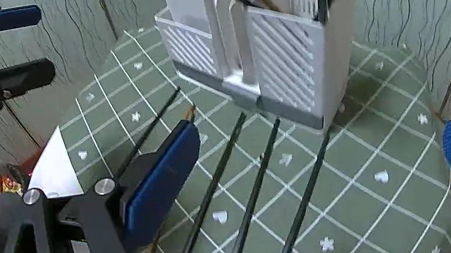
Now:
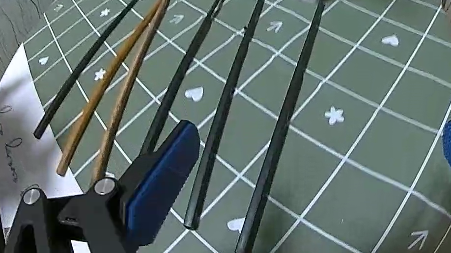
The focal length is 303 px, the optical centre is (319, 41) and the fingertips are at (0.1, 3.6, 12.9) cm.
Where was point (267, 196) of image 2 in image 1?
out of view
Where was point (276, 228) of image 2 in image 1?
out of view
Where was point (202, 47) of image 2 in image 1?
[225, 172]
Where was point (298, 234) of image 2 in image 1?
out of view
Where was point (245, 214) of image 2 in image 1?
out of view
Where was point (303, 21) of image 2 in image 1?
[310, 155]
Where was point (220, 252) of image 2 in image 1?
out of view
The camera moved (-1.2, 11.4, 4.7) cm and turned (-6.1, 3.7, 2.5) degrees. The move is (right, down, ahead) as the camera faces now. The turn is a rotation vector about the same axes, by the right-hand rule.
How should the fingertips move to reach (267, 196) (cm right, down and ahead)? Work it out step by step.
Match in image 1: out of view, so can't triangulate
Depth ≈ 16.9 cm
Right of the camera ≈ -3.3 cm
Down from the camera ≈ 9.7 cm
Offset = (right, down, depth) − fingertips = (-3.3, 9.7, 16.9) − (0.1, 3.6, 12.9) = (-3.4, 6.1, 4.0) cm
If I closed now, would that point be between the fingertips? no
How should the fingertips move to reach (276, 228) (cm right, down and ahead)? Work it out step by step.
Match in image 1: out of view, so can't triangulate
Depth ≈ 15.4 cm
Right of the camera ≈ -2.6 cm
Down from the camera ≈ 11.2 cm
Offset = (right, down, depth) − fingertips = (-2.6, 11.2, 15.4) − (0.1, 3.6, 12.9) = (-2.7, 7.6, 2.5) cm
If I closed now, would that point be between the fingertips? no
